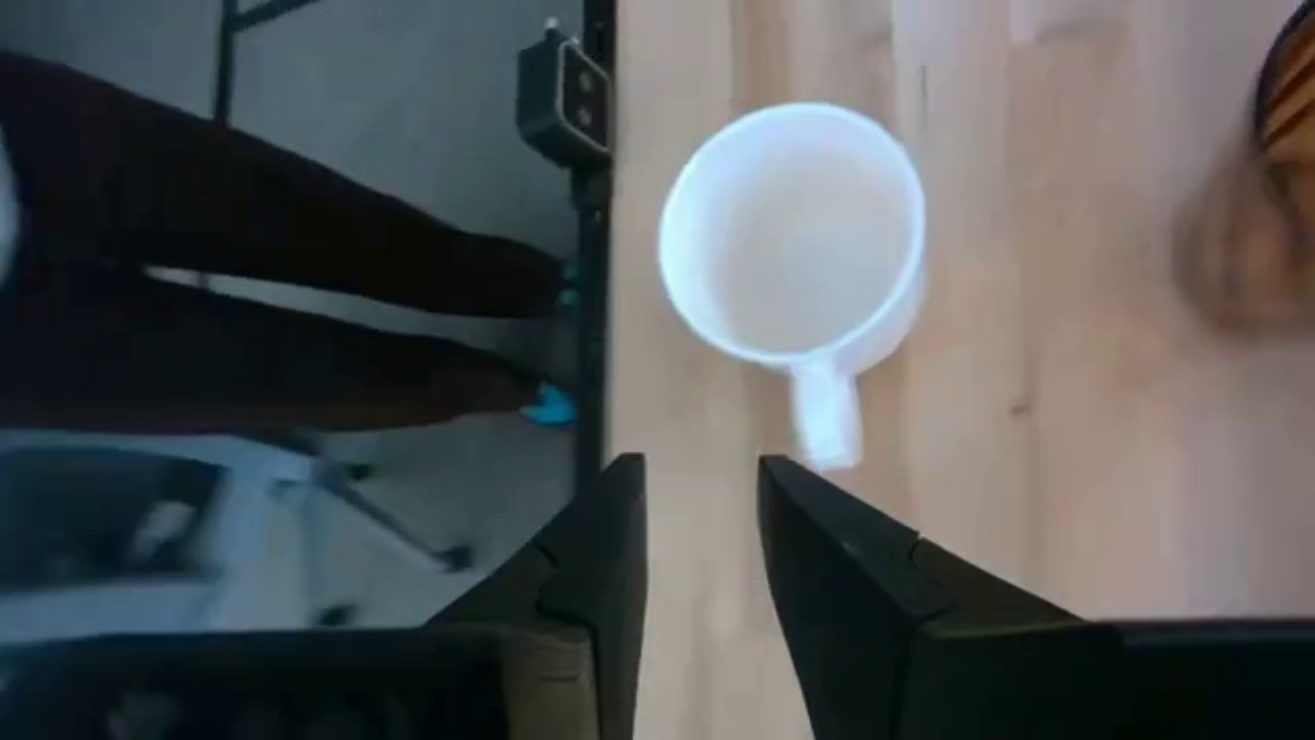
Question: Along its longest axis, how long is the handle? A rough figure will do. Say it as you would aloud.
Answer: Thirty-five millimetres.

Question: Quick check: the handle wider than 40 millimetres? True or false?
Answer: False.

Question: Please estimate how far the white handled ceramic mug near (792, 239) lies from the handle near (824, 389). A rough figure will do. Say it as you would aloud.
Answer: Ninety-one millimetres.

